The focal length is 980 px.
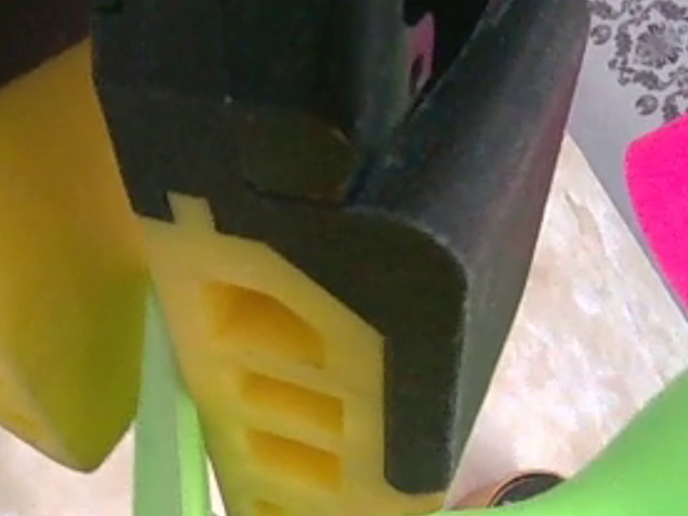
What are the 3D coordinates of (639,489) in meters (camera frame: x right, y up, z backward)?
(0.037, -0.030, -0.135)

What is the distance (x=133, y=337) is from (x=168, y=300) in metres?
0.05

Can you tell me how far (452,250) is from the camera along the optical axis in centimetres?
6.5

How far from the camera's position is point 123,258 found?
12.0 centimetres

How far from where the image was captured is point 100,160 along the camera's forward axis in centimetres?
11.1

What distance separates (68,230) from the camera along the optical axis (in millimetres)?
107

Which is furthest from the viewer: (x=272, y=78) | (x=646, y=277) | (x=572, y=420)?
(x=646, y=277)

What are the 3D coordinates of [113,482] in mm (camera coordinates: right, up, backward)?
(-72, -70, -302)

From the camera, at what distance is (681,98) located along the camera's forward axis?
70.6 cm

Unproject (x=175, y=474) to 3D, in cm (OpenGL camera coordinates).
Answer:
(-1.7, -2.2, -10.0)

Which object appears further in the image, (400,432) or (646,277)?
(646,277)

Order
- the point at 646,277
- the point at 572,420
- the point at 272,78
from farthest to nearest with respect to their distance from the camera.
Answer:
the point at 646,277 → the point at 572,420 → the point at 272,78

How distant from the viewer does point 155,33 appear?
2.34 inches

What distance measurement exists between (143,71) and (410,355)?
3.0 cm

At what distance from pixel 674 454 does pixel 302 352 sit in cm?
7.2

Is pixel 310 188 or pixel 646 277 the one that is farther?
pixel 646 277

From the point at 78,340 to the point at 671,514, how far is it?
7.8 cm

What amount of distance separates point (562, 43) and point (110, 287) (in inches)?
2.32

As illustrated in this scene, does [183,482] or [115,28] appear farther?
[183,482]

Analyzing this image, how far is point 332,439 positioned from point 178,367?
0.059 feet

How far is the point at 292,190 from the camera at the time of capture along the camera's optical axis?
0.07 metres

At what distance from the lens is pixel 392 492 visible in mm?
96

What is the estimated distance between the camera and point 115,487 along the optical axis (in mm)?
301
